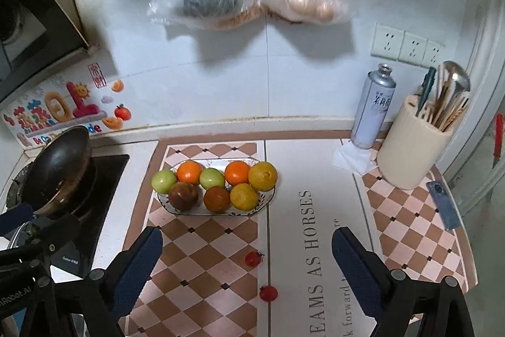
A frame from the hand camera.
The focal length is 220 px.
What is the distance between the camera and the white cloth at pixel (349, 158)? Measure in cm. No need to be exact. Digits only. 53
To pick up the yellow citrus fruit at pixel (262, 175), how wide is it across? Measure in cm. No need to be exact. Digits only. 6
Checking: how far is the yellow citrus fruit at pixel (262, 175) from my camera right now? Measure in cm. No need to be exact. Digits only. 44
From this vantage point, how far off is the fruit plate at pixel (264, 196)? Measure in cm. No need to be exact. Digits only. 48
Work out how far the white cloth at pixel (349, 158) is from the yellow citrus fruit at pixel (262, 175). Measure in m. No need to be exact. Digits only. 0.26
